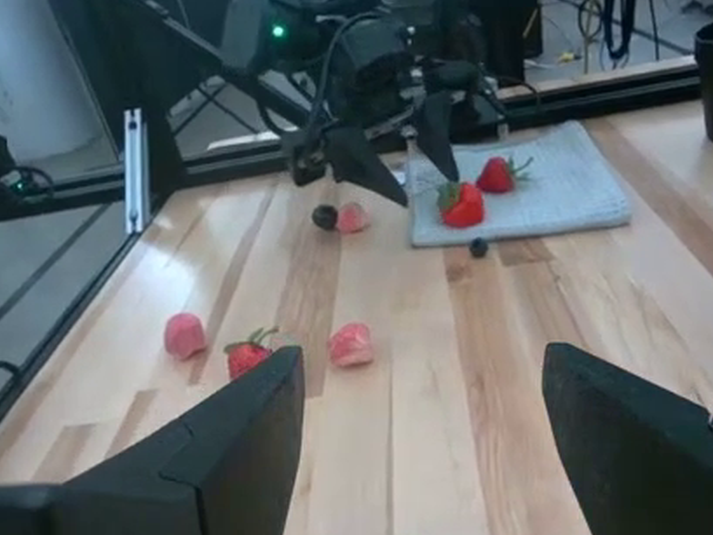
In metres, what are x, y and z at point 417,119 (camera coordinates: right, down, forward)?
(0.054, -0.130, 0.496)

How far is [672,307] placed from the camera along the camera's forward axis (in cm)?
35.5

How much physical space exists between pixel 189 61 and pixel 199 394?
0.453m

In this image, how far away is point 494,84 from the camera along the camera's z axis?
0.776 m

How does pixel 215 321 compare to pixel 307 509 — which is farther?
pixel 215 321

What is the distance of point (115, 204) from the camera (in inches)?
28.77

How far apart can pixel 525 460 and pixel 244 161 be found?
54.1 cm

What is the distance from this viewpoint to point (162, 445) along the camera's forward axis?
2.67 inches

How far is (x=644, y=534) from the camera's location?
7.3cm

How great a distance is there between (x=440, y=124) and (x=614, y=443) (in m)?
0.431

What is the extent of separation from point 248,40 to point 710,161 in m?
0.423

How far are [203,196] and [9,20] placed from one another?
359.1 cm

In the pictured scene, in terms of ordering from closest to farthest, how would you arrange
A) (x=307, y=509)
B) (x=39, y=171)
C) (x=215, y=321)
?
(x=307, y=509)
(x=215, y=321)
(x=39, y=171)

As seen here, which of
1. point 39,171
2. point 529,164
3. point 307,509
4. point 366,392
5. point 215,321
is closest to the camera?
point 307,509

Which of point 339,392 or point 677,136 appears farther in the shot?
point 677,136

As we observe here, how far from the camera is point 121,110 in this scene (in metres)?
0.676

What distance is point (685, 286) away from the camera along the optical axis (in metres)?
0.370

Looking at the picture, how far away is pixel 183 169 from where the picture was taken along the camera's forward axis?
718 millimetres

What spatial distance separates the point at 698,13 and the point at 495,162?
4367mm

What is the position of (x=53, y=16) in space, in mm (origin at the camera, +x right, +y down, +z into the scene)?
(-1845, -1529, 3476)

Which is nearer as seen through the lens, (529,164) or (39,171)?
(529,164)

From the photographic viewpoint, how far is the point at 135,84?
25.97 inches

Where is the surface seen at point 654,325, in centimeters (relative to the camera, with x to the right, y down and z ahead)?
(18.5, 3.6, 34.6)
